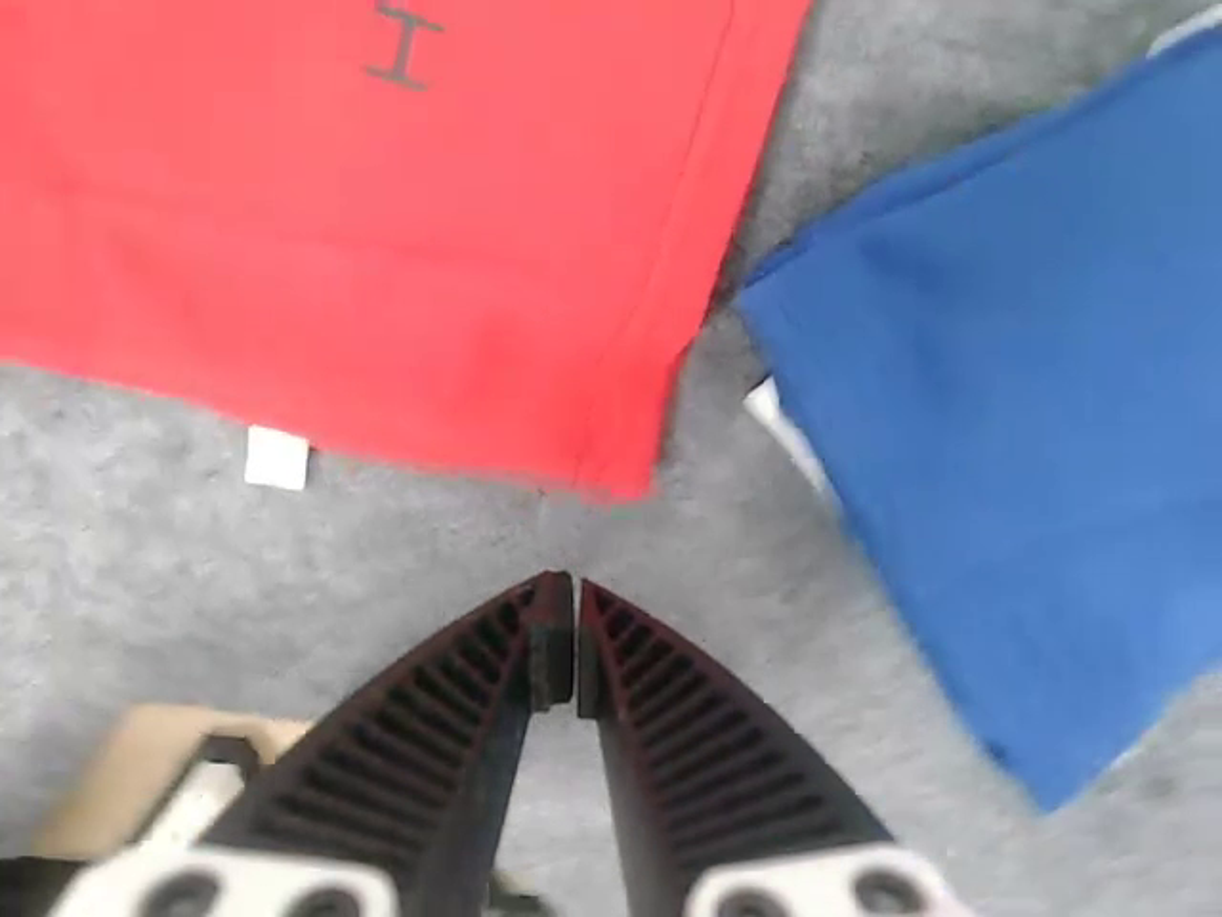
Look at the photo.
> Using depth, how far is the red shirt at [401, 230] from the small white tag at [277, 457]? No need to be exact.
7 cm
